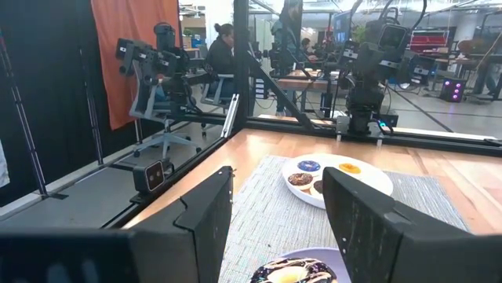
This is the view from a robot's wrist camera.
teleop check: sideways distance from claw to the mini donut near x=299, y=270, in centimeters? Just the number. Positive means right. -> 3.6
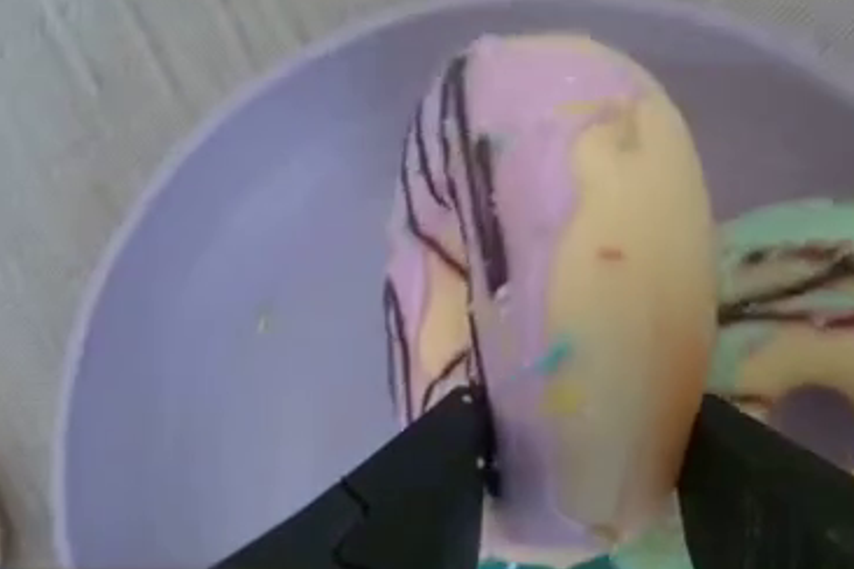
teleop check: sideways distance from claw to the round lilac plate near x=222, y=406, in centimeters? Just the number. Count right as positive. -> -7.7
